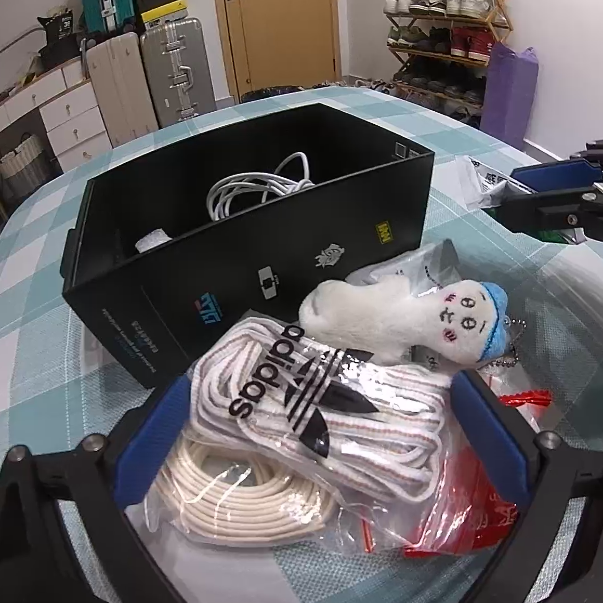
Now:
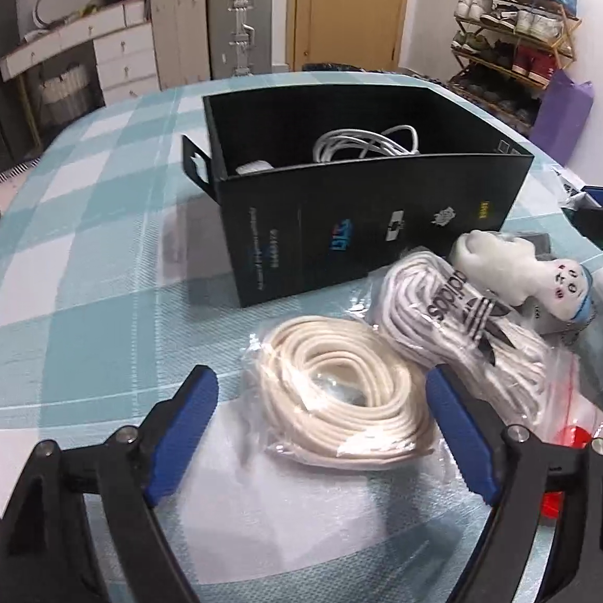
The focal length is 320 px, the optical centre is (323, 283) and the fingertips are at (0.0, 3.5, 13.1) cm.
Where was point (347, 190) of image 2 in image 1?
[200, 263]
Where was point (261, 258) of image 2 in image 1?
[137, 347]
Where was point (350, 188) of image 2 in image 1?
[204, 261]
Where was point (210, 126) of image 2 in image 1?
[83, 218]
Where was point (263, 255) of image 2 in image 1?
[138, 344]
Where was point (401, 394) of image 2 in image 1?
[282, 472]
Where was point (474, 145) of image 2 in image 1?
[370, 157]
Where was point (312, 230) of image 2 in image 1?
[173, 312]
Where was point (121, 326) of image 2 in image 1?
[58, 417]
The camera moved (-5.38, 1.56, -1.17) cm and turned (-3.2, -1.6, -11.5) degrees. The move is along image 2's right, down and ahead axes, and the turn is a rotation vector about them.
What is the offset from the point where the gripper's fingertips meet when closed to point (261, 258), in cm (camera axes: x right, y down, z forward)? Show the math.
Match in image 1: (137, 347)
Lens distortion: too large to triangulate
Depth ≈ 13.5 cm
Right of the camera = (x - centre x) · depth / focal length = (261 - 323) · 13.5 / 320 = -2.6 cm
Down from the camera = (y - centre y) · depth / focal length = (258 - 283) · 13.5 / 320 = -1.1 cm
Offset = (right, down, depth) - fingertips = (-2.6, -1.1, 13.5) - (0.0, 3.5, 13.1) = (-2.6, -4.6, 0.4) cm
Is that point where the fingertips would close? no
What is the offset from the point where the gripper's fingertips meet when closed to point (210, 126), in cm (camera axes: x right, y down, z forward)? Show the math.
Match in image 1: (83, 218)
Lens distortion: too large to triangulate
Depth ≈ 13.6 cm
Right of the camera ≈ -5.5 cm
Down from the camera ≈ -7.6 cm
Offset = (right, down, depth) - fingertips = (-5.5, -7.6, 13.6) - (0.0, 3.5, 13.1) = (-5.5, -11.1, 0.5) cm
Is that point where the fingertips would close? no
